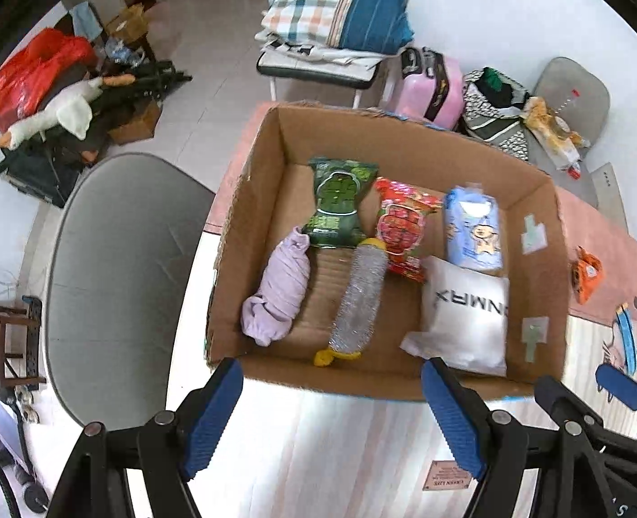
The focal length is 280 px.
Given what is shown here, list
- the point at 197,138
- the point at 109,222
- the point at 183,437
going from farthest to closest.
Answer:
the point at 197,138 → the point at 109,222 → the point at 183,437

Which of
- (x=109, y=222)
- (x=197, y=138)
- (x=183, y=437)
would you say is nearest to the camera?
(x=183, y=437)

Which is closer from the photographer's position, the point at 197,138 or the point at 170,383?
the point at 170,383

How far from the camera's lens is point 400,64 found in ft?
2.645

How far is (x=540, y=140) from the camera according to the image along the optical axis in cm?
73.0

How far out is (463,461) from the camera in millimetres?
60

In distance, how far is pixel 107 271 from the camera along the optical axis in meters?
0.253

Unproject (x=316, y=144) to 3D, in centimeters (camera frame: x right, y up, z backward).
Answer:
(-0.4, 13.5, -30.7)

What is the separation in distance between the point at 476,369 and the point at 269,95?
61.70 inches

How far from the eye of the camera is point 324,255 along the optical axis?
12.49 inches

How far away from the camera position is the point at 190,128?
1.288 meters

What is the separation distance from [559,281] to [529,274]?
54mm

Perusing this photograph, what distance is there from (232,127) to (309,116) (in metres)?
1.229

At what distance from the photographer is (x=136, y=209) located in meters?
0.291

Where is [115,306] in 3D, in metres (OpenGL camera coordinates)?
(-0.243, -0.049, -0.261)

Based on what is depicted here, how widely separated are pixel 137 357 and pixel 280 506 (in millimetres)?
265

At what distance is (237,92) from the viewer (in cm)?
135.0

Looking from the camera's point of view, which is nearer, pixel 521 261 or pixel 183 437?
pixel 183 437

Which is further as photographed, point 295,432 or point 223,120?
point 223,120

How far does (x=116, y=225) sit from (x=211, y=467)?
318 millimetres

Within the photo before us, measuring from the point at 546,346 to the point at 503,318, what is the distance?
0.067 metres

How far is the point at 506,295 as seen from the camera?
0.253 metres

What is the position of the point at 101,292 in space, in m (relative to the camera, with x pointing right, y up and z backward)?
(-0.249, -0.030, -0.242)
